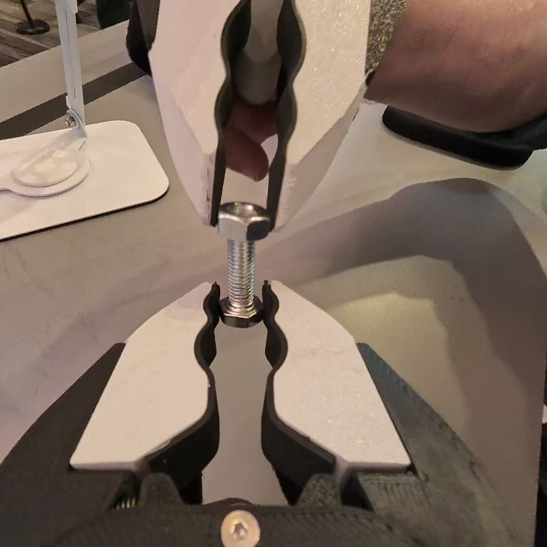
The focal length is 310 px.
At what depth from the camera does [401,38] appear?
238 mm

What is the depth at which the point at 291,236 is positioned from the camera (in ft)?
1.033

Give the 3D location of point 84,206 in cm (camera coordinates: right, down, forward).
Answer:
(-18.9, -6.3, 30.3)

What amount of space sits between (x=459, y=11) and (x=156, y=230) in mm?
269

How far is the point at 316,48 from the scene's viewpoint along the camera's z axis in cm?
11.3

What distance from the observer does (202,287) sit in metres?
0.117

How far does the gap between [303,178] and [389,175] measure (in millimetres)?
324

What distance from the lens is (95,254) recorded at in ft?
0.886

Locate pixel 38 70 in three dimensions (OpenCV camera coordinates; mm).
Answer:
(-361, -300, 485)

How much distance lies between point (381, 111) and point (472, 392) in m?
0.409

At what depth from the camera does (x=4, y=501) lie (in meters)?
0.046

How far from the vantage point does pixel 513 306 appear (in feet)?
0.949

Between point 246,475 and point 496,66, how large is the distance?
334 mm

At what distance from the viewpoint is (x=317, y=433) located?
0.065 metres

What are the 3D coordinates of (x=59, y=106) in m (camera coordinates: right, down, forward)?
(-0.291, -0.218, 0.425)

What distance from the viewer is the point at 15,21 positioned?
2.619 metres
